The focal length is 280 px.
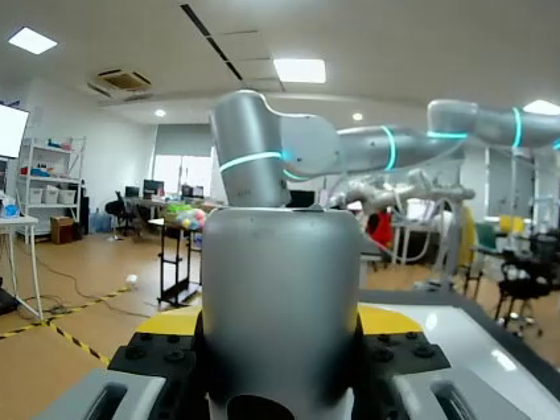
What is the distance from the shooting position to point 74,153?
12.810 ft

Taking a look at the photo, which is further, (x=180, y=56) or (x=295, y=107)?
(x=295, y=107)

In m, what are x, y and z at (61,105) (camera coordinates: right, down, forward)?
(-3.699, -1.669, 3.387)

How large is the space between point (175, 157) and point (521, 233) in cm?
666.8

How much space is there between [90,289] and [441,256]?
320.8cm

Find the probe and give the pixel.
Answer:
(279, 258)

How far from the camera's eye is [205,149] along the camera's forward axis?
530.1cm

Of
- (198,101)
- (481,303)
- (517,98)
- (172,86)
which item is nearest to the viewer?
(481,303)

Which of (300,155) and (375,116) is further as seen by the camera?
(375,116)

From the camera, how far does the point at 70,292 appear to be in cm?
193.8

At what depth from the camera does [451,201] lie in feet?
6.120

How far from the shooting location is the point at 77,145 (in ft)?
12.918

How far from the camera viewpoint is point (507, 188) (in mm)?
4151

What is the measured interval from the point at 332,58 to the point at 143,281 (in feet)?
10.624

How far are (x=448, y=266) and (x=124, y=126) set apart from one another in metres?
5.929

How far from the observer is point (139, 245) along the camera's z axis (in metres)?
4.262

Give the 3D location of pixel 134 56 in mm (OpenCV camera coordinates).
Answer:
(-1812, -1848, 2710)

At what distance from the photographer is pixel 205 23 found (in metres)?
2.180
